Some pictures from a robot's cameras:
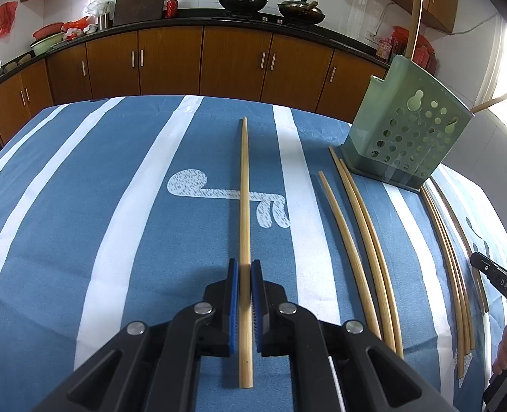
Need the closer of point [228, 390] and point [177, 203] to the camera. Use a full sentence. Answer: The nearer to the camera, of point [228, 390] and point [177, 203], is point [228, 390].
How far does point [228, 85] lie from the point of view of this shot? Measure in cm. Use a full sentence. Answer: The z-distance from the camera to point [228, 85] is 113.4 cm.
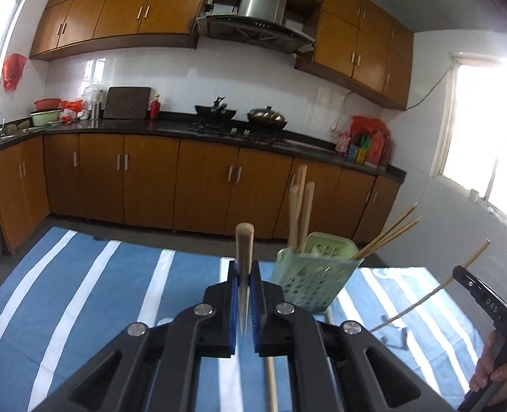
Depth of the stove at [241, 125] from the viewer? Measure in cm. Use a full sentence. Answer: Looking through the camera, the stove at [241, 125] is about 163.4 cm away.
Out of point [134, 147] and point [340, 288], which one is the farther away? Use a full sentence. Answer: Of point [134, 147] and point [340, 288], the one with the larger depth is point [134, 147].
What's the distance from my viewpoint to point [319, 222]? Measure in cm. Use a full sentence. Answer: The distance from the camera to point [319, 222] is 168.8 cm.
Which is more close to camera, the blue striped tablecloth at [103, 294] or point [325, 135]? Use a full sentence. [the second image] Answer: From the camera's viewpoint, the closer of the blue striped tablecloth at [103, 294] and point [325, 135] is the blue striped tablecloth at [103, 294].
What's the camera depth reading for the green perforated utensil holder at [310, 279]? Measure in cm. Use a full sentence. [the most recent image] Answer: Seen from the camera, the green perforated utensil holder at [310, 279] lies at a depth of 32.2 cm.
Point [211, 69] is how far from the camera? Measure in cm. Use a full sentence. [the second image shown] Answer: Seen from the camera, point [211, 69] lies at a depth of 154.0 cm.
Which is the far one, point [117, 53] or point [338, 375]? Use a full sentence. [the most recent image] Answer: Between point [117, 53] and point [338, 375], the greater distance from the camera belongs to point [117, 53].
